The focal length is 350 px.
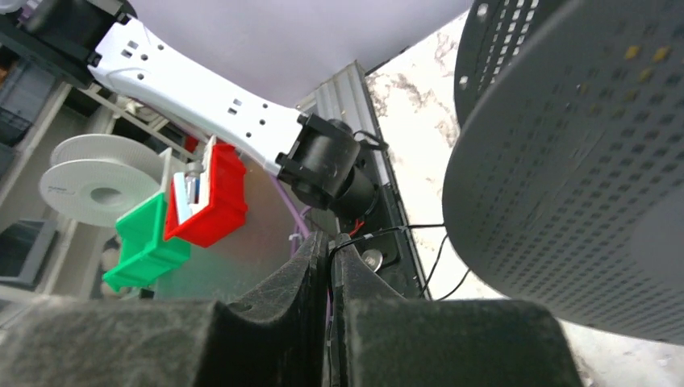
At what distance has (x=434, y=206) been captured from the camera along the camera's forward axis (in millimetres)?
408

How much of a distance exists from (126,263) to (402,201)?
495mm

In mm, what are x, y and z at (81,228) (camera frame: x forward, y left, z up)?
(1754, 1328, -167)

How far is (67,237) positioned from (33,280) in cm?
24.9

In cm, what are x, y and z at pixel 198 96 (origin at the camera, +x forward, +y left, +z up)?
(33.1, 13.8, 9.4)

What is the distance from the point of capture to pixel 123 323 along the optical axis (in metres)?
0.032

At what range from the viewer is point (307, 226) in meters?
0.508

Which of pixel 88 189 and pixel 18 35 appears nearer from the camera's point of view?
pixel 18 35

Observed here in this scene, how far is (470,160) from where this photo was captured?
93 millimetres

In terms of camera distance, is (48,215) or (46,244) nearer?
(46,244)

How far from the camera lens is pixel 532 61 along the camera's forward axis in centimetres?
7.0

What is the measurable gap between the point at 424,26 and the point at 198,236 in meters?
0.525

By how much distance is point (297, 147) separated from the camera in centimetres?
35.3

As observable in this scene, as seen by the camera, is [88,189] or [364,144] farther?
[88,189]

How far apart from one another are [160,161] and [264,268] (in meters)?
0.351

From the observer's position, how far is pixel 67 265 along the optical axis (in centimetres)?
165.1

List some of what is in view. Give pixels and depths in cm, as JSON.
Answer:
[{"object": "perforated disc", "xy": [565, 161], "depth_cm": 8.3}]

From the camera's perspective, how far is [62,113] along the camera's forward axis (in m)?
2.050
